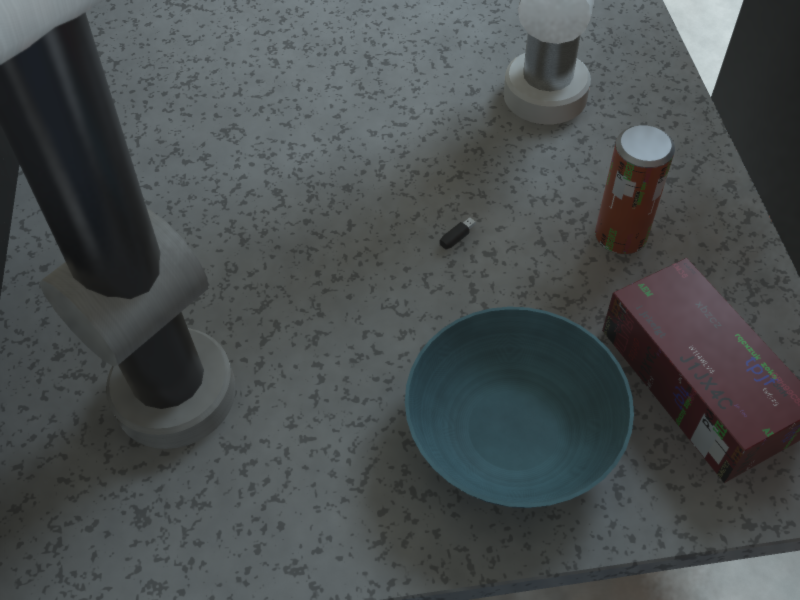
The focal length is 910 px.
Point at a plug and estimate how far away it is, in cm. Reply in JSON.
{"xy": [456, 234], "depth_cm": 92.5}
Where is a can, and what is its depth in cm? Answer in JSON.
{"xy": [633, 188], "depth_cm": 83.8}
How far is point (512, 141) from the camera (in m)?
1.017
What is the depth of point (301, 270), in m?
0.919
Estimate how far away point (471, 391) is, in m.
0.826
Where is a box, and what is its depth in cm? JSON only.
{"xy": [706, 368], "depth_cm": 76.8}
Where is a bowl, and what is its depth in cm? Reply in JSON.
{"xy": [519, 407], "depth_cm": 81.8}
